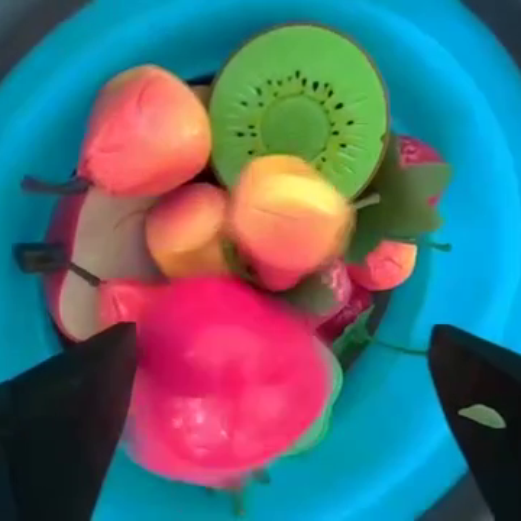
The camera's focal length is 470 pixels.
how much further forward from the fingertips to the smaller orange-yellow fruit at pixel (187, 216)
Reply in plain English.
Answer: The smaller orange-yellow fruit at pixel (187, 216) is 24mm ahead.
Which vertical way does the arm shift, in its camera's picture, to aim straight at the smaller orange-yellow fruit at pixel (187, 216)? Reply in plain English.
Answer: It has to go up to point at the smaller orange-yellow fruit at pixel (187, 216).
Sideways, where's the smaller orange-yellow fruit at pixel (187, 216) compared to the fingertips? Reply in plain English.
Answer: About 25mm left.
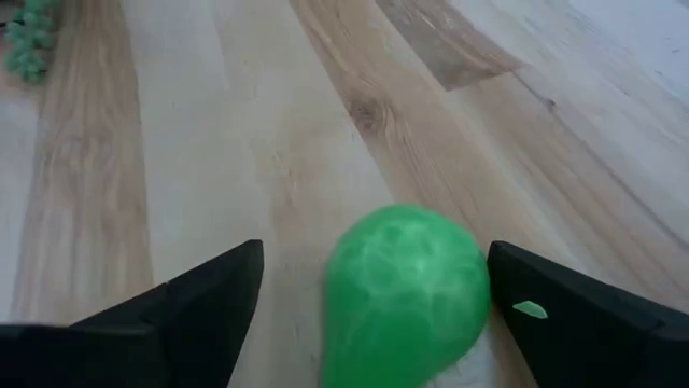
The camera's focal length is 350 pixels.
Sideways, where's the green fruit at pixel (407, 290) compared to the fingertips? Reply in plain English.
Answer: About 5mm right.
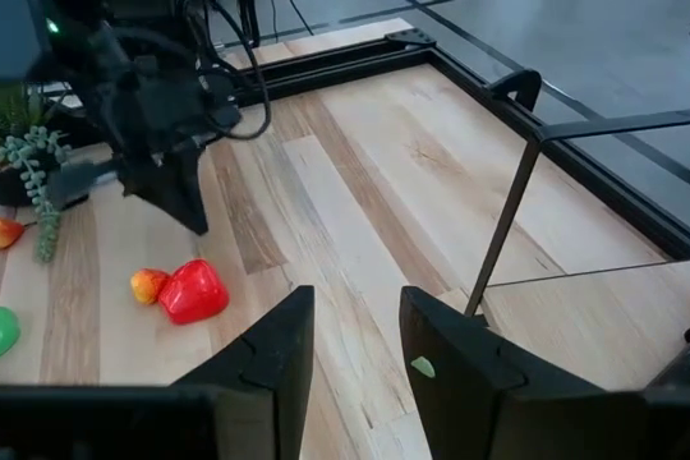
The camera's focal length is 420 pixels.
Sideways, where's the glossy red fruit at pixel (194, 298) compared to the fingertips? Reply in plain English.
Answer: About 114mm left.
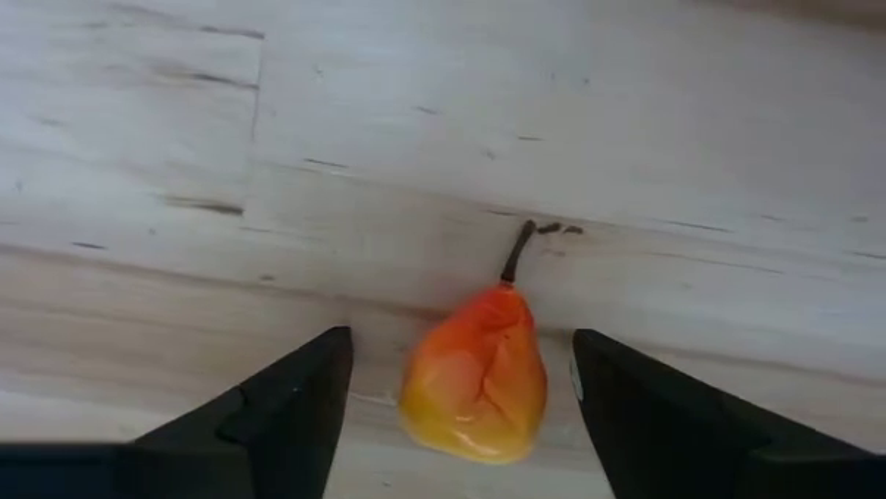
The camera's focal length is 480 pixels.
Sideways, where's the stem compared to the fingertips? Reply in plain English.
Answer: About 14mm right.
